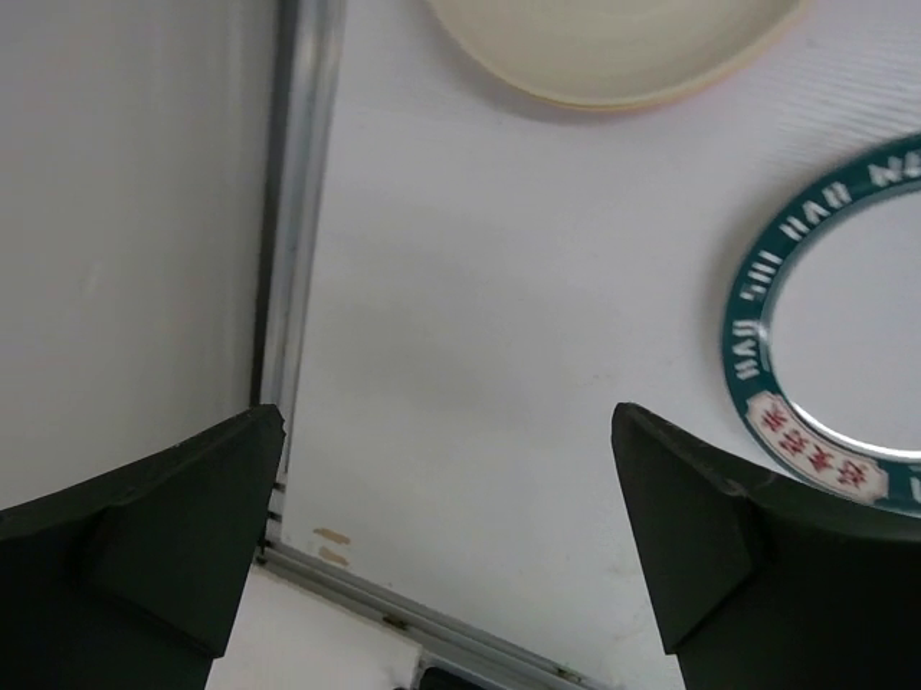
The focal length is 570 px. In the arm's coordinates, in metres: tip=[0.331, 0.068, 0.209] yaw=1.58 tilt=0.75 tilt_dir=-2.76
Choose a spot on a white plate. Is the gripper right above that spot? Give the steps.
White plate: at (580, 53)
Where the gripper would land: (562, 315)
Gap right in the picture ≈ 0.011 m
Gap up in the picture ≈ 0.133 m
Picture right, in the arm's axes = (cos(yaw), sin(yaw)) = (cos(1.58), sin(1.58)) = (-0.009, 1.000)
Picture up, in the arm's axes = (-sin(yaw), cos(yaw)) = (-1.000, -0.009)
Move = gap right × picture right + gap up × picture up = 0.011 × (-0.009, 1.000) + 0.133 × (-1.000, -0.009) = (-0.133, 0.010) m
New position = tip + move = (0.331, 0.068) + (-0.133, 0.010) = (0.198, 0.078) m
Length of the move = √((-0.133)² + 0.010²) = 0.133 m
Lined up (within 0.02 m)? 0.133 ≥ 0.02, so no
